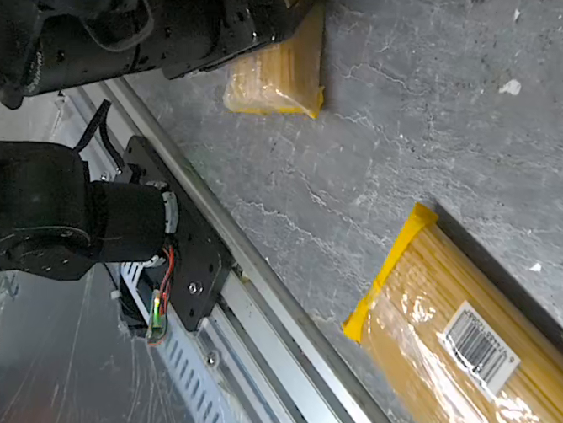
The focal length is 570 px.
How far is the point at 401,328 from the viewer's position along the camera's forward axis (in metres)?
0.305

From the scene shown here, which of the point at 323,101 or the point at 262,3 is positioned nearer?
the point at 262,3

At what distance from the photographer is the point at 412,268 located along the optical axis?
30.5 cm

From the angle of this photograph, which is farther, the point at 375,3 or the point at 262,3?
the point at 375,3

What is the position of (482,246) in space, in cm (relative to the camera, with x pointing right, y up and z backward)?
(11.0, -1.8, -29.8)

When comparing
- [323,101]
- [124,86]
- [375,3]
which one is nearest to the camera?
[375,3]

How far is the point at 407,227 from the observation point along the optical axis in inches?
12.34

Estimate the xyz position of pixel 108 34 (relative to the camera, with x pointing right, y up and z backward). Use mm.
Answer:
(-82, 83, -295)

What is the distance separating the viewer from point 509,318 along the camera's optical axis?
10.50 inches

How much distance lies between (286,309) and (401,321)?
12.7 cm

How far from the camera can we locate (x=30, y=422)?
72.7 cm

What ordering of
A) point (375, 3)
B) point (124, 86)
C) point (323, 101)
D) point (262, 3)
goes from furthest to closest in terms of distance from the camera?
point (124, 86)
point (323, 101)
point (375, 3)
point (262, 3)

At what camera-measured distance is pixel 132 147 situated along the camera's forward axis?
23.35 inches

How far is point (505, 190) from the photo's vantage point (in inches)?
11.30

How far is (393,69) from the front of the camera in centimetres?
35.2

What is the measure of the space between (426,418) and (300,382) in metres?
0.123

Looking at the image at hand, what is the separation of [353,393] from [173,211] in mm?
226

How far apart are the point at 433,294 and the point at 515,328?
0.045m

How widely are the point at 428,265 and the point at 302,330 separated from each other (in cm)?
13.2

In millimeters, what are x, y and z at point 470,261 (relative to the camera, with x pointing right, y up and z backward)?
(101, -25, -292)

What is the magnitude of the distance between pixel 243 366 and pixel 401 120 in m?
0.212

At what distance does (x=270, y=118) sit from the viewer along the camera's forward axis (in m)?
0.447

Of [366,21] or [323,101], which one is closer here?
[366,21]
